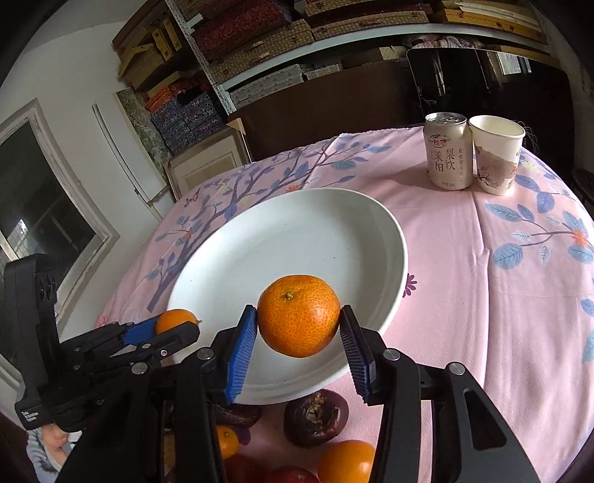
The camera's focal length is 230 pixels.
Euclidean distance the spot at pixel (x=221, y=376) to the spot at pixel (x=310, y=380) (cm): 8.0
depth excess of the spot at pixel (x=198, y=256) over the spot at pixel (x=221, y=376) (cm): 21.5
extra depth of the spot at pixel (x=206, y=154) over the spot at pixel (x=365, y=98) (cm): 33.5
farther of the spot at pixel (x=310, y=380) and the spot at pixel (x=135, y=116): spot at pixel (x=135, y=116)
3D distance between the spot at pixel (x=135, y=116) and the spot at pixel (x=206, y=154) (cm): 66.7
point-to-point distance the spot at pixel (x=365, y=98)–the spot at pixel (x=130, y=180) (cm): 138.0
